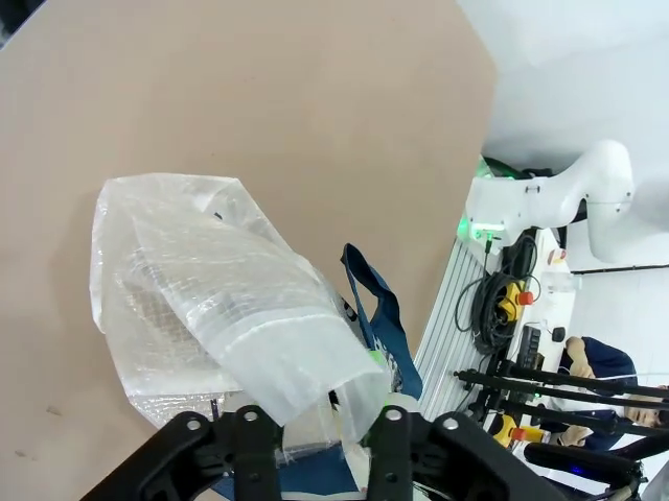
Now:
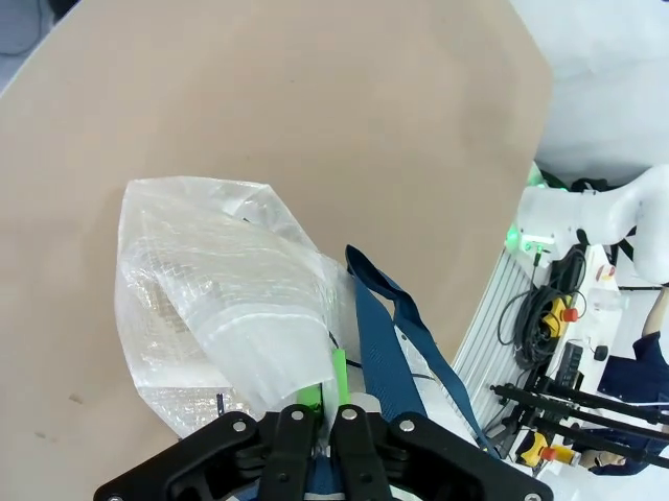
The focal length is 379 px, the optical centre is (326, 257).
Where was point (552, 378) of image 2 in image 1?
[513, 361]
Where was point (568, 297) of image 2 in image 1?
[521, 282]
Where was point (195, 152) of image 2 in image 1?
[161, 152]
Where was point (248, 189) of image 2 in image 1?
[217, 184]
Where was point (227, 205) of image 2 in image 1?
[198, 200]
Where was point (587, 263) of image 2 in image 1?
[538, 248]
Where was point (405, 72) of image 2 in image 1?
[357, 71]
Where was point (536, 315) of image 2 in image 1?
[492, 301]
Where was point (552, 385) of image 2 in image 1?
[514, 368]
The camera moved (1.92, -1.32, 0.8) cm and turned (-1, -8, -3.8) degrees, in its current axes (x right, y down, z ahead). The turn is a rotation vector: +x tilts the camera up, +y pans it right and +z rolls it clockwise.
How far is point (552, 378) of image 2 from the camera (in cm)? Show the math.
In image 1: (513, 361)
Lens distortion: too large to triangulate
Depth by eye ~ 79.7 cm
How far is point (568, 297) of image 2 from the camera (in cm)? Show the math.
In image 1: (521, 282)
Lens distortion: too large to triangulate
Depth by eye ~ 78.7 cm
